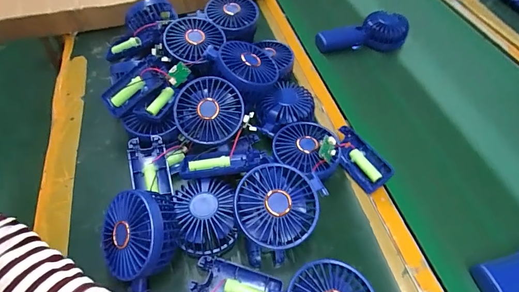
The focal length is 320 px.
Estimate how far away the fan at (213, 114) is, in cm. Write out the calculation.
Opposite edges: (173, 110), (244, 110)
Physical span: about 8.9 cm
Span in the image = 244 - 173 = 71 px
Distance from the camera = focal length * physical span / span in the image = 320 * 8.9 / 71 = 40.1 cm
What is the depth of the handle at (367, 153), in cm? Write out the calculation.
Opposite edges: (339, 128), (389, 179)
Physical span: about 9.4 cm
Span in the image = sqrt((389 - 339)^2 + (179 - 128)^2) = 71 px
Distance from the camera = focal length * physical span / span in the image = 320 * 9.4 / 71 = 42.4 cm
